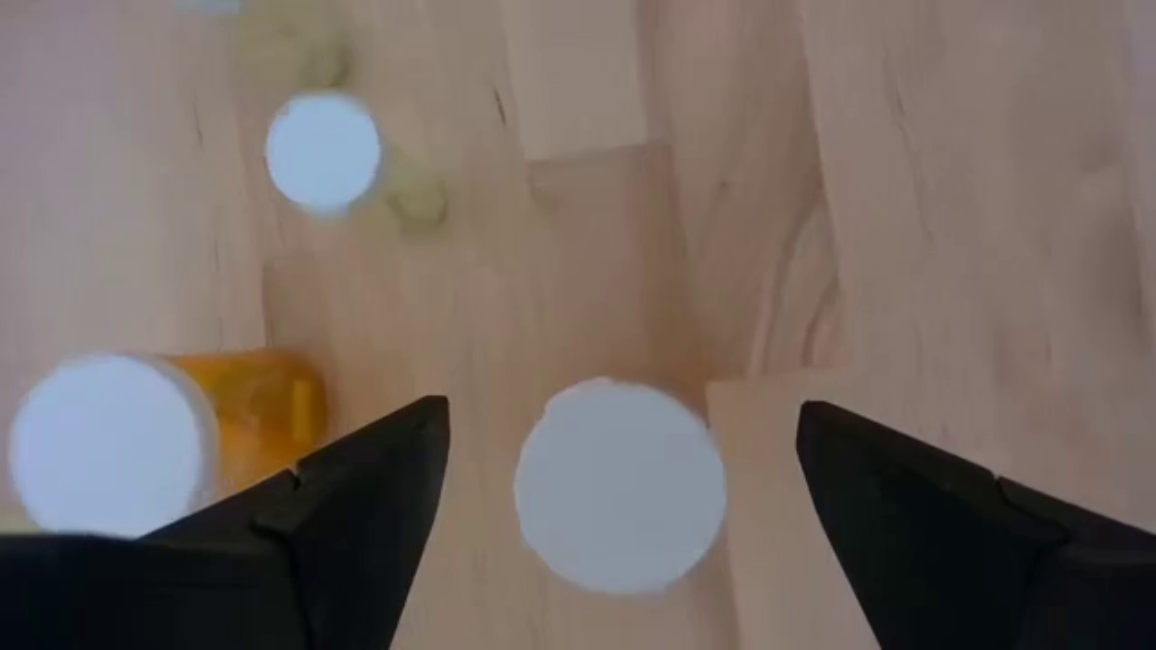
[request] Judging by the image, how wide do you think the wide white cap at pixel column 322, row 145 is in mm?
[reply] 27
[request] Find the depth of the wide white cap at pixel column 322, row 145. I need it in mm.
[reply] 131
